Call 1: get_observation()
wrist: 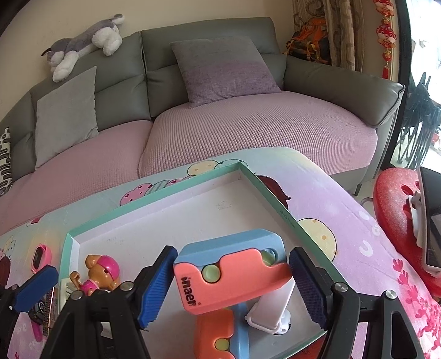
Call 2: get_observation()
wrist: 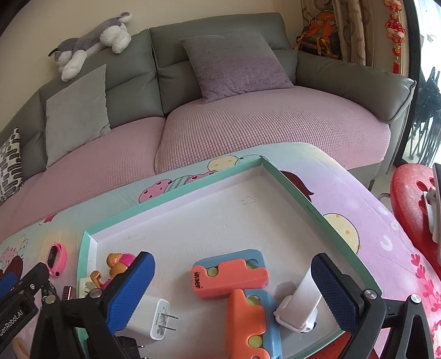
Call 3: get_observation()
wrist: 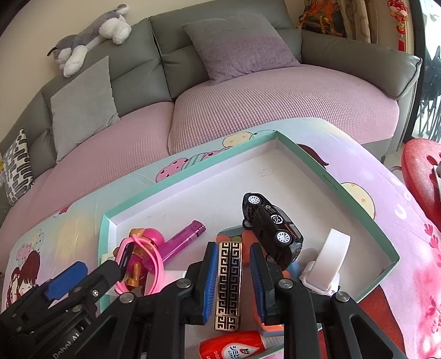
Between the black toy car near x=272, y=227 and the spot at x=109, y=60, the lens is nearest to the black toy car near x=272, y=227.
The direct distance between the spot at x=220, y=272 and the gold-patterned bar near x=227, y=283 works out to 1.1 cm.
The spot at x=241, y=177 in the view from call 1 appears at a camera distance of 27.3 cm.
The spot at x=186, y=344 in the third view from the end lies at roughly 11.8 cm from the camera.
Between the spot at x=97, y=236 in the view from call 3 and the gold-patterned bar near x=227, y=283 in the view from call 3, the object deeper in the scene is the spot at x=97, y=236 in the view from call 3.
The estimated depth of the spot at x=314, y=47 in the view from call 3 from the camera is 70.2 cm.
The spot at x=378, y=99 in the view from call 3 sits 42.0 cm from the camera.
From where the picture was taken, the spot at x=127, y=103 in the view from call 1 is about 77.3 cm away.
